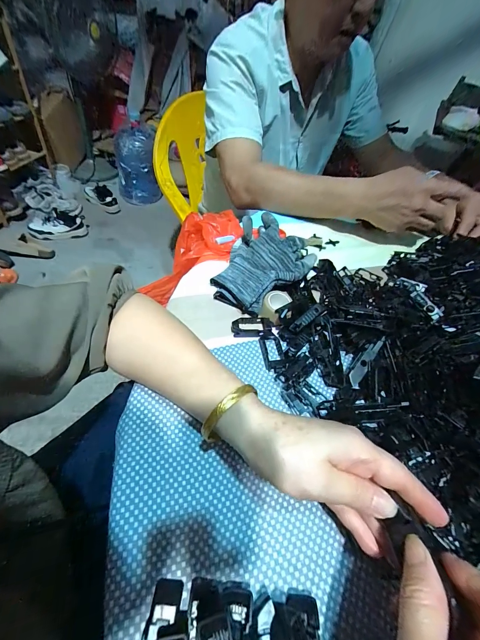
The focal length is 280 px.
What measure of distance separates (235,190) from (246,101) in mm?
200

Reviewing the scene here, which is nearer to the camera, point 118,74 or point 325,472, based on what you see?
point 325,472

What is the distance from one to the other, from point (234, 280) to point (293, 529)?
10.35 inches

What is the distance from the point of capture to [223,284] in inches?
14.30

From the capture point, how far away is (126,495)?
0.23 meters

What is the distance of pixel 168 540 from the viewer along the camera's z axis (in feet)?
0.69

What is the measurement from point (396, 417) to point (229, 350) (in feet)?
0.60

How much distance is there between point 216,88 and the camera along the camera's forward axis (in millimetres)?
583

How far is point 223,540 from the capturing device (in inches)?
8.45

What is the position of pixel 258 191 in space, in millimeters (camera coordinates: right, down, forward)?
(35, -244, 538)

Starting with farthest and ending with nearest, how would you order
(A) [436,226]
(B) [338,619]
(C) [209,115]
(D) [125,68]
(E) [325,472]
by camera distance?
(D) [125,68]
(C) [209,115]
(A) [436,226]
(B) [338,619]
(E) [325,472]

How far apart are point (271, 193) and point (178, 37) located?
2.11 meters

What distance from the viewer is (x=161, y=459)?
0.24m

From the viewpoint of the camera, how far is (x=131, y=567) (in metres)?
0.20

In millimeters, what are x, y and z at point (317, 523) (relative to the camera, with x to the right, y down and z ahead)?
(63, 165, 229)

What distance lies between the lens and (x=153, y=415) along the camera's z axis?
0.878 ft

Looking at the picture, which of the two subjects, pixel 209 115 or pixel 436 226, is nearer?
pixel 436 226

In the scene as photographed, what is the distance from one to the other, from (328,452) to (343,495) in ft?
0.09

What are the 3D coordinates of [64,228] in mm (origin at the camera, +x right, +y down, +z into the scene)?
(-1032, -540, 1669)

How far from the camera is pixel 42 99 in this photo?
1781mm

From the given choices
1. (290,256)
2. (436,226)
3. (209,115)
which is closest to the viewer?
(290,256)

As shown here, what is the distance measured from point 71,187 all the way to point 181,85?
1086 millimetres

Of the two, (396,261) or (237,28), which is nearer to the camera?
(396,261)
